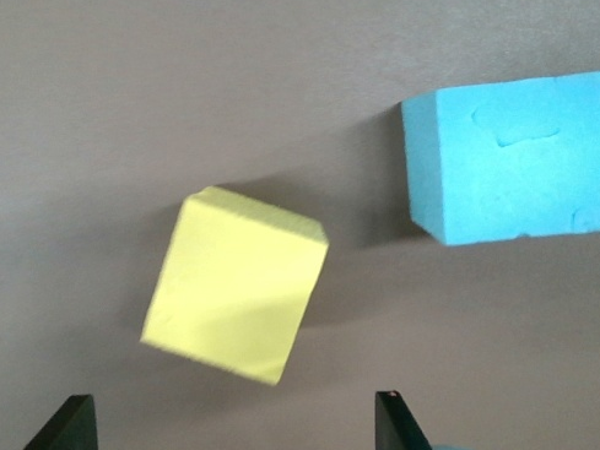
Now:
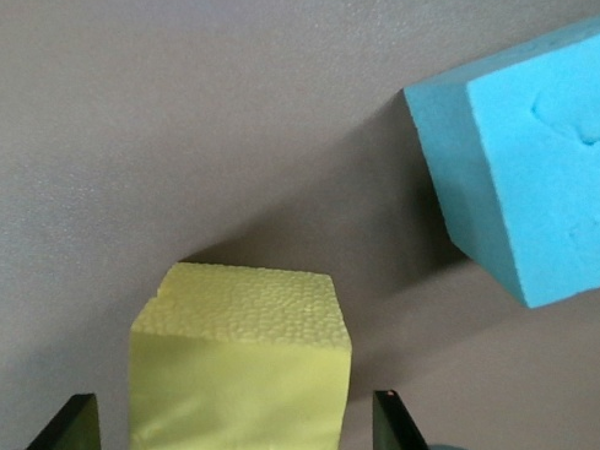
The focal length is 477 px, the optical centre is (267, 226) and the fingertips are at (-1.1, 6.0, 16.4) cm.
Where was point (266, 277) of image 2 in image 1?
[276, 208]
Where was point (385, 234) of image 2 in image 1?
[367, 203]
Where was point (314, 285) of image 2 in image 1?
[309, 221]
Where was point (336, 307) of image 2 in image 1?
[323, 233]
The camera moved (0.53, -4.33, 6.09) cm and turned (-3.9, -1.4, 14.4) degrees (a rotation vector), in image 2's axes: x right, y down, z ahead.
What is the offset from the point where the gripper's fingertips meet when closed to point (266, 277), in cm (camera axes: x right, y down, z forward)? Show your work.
In image 1: (276, 208)
Lens distortion: small
With the camera's turn undone = (276, 208) rotated by (3.9, 1.4, -14.4) degrees = (279, 173)
Parallax in y = 173 − 277 = -104 px
Pixels from centre = 173 − 226 = -53 px
Depth = (focal length × move down − pixels from centre × move ahead) / parallax = (477 × (-4.33) − (-53) × 6.09) / (-104) = (-2065.41 − (-322.77)) / (-104) = -1742.64 / (-104) = 16.8 cm
Right of the camera = (x − centre x) × depth / focal length = (266 − 267) × 16.8 / 477 = 0.0 cm
Down from the camera = (y − centre y) × depth / focal length = (277 − 226) × 16.8 / 477 = 1.8 cm
From the fingertips = (right, down, depth) − fingertips = (0.0, 1.8, 16.8) − (-1.1, 6.0, 16.4) = (1.1, -4.2, 0.4) cm
Would the fingertips close on that exact spot? no
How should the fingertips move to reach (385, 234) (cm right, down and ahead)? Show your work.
In image 1: (367, 203)
Lens distortion: small
With the camera's turn undone = (367, 203) rotated by (3.9, 1.4, -14.4) degrees = (367, 144)
Parallax in y = 144 − 234 = -90 px
Pixels from centre = 144 − 226 = -82 px
Depth = (focal length × move down − pixels from centre × move ahead) / parallax = (477 × (-4.33) − (-82) × 6.09) / (-90) = (-2065.41 − (-499.38)) / (-90) = -1566.03 / (-90) = 17.4 cm
Right of the camera = (x − centre x) × depth / focal length = (385 − 267) × 17.4 / 477 = 4.3 cm
Down from the camera = (y − centre y) × depth / focal length = (234 − 226) × 17.4 / 477 = 0.3 cm
From the fingertips = (right, down, depth) − fingertips = (4.3, 0.3, 17.4) − (-1.1, 6.0, 16.4) = (5.4, -5.7, 1.0) cm
Would the fingertips close on that exact spot? no
